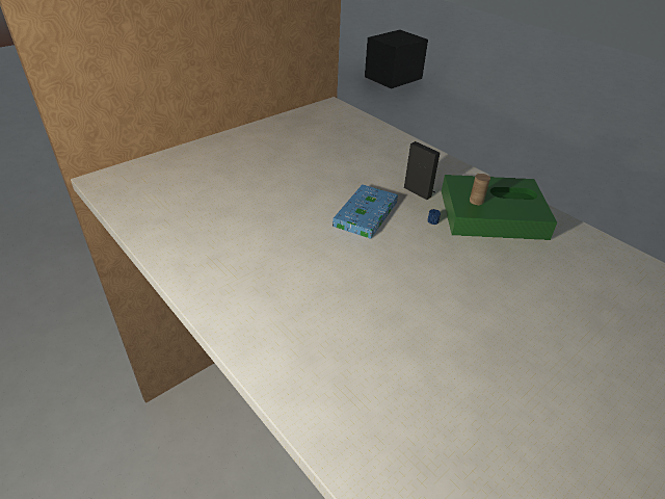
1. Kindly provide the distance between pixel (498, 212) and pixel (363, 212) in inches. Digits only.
10.5
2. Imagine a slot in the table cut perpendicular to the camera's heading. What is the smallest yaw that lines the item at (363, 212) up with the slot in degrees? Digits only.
64
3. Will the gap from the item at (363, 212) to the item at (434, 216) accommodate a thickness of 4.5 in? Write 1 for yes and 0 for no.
0
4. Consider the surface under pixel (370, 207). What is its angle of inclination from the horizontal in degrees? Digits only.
0
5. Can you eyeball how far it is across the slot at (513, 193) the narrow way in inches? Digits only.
1.7
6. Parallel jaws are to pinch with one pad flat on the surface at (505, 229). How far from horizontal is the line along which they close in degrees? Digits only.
0
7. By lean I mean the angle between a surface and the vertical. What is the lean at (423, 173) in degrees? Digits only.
0
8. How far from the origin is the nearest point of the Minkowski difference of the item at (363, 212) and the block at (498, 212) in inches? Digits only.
4.0
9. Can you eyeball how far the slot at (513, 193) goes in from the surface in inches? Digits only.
0.5
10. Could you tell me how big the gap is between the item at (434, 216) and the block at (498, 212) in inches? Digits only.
0.8
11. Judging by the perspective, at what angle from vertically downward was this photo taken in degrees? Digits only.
50
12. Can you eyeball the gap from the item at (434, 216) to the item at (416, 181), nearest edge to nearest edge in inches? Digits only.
2.6
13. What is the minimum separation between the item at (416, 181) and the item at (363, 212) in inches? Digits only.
2.2
